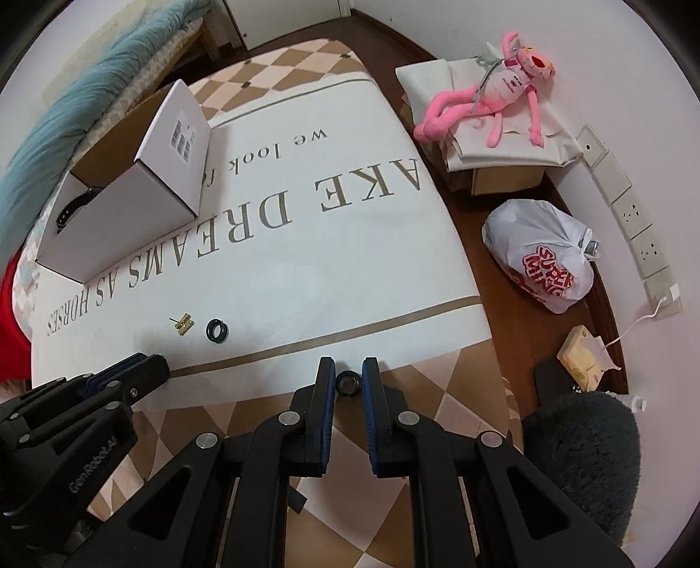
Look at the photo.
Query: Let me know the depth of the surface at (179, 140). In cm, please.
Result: About 14.3 cm.
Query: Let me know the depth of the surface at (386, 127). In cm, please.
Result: About 17.1 cm.
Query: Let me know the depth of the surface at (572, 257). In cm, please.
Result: About 36.5 cm.
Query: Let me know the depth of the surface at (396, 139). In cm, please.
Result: About 16.7 cm.
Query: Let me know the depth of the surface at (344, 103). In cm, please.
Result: About 18.6 cm.
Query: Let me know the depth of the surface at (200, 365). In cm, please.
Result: About 13.9 cm.
